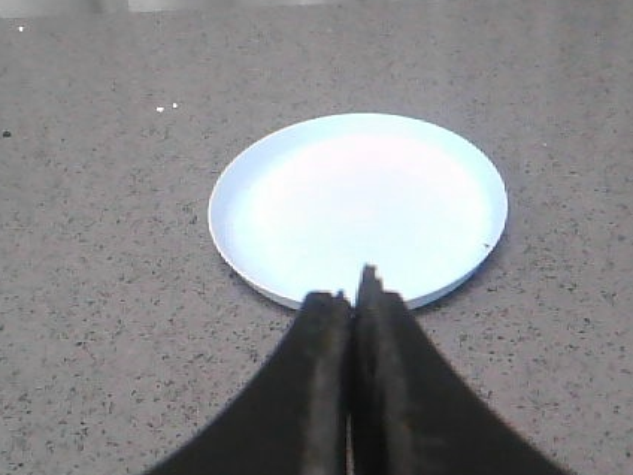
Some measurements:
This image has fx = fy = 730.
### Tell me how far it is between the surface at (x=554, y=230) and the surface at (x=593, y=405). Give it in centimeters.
12.4 centimeters

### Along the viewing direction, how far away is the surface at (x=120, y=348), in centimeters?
40.7 centimeters

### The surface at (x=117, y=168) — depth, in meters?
0.529 meters

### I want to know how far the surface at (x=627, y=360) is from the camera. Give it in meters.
0.371 meters

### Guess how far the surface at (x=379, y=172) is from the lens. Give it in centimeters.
50.1 centimeters

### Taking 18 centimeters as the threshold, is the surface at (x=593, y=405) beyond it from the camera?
yes

